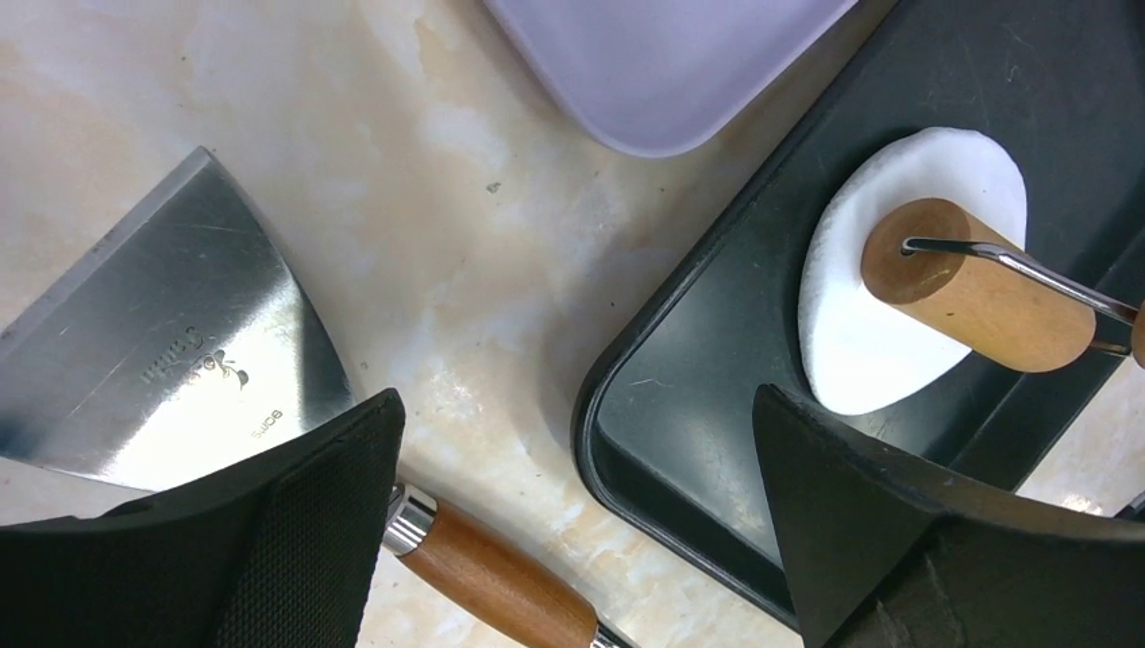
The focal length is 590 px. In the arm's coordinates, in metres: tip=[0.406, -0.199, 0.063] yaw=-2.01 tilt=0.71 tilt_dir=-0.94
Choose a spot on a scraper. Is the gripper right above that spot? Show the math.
Scraper: pixel (173, 371)
Spot straight below the gripper: (529, 350)
Error right in the picture ≈ -0.097 m
Error up in the picture ≈ 0.006 m (measured in the arm's xy plane; from this camera angle, the point appears below the landing spot)
Picture right, in the arm's axes = (cos(yaw), sin(yaw)) = (cos(-2.01), sin(-2.01)) = (-0.425, -0.905)
Picture up, in the arm's axes = (-sin(yaw), cos(yaw)) = (0.905, -0.425)
Move = error right × picture right + error up × picture up = -0.097 × (-0.425, -0.905) + 0.006 × (0.905, -0.425) = (0.047, 0.085) m
Target = tip + move = (0.406, -0.199) + (0.047, 0.085) = (0.453, -0.114) m
Distance to move = √(0.047² + 0.085²) = 0.097 m
Lined up (within 0.02 m)? 0.097 ≥ 0.02, so no
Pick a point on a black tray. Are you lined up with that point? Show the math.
Black tray: pixel (1020, 70)
Spot straight below the gripper: (529, 350)
Error right in the picture ≈ 0.214 m
Error up in the picture ≈ 0.097 m
Picture right, in the arm's axes = (cos(yaw), sin(yaw)) = (cos(-2.01), sin(-2.01)) = (-0.425, -0.905)
Picture up, in the arm's axes = (-sin(yaw), cos(yaw)) = (0.905, -0.425)
Move = error right × picture right + error up × picture up = 0.214 × (-0.425, -0.905) + 0.097 × (0.905, -0.425) = (-0.003, -0.235) m
Target = tip + move = (0.406, -0.199) + (-0.003, -0.235) = (0.403, -0.434) m
Distance to move = √((-0.003)² + (-0.235)²) = 0.235 m
Lined up (within 0.02 m)? 0.235 ≥ 0.02, so no
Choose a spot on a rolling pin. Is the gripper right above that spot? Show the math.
Rolling pin: pixel (948, 270)
Spot straight below the gripper: (529, 350)
Error right in the picture ≈ 0.129 m
Error up in the picture ≈ 0.025 m
Picture right, in the arm's axes = (cos(yaw), sin(yaw)) = (cos(-2.01), sin(-2.01)) = (-0.425, -0.905)
Picture up, in the arm's axes = (-sin(yaw), cos(yaw)) = (0.905, -0.425)
Move = error right × picture right + error up × picture up = 0.129 × (-0.425, -0.905) + 0.025 × (0.905, -0.425) = (-0.032, -0.127) m
Target = tip + move = (0.406, -0.199) + (-0.032, -0.127) = (0.374, -0.326) m
Distance to move = √((-0.032)² + (-0.127)²) = 0.131 m
Lined up (within 0.02 m)? 0.131 ≥ 0.02, so no
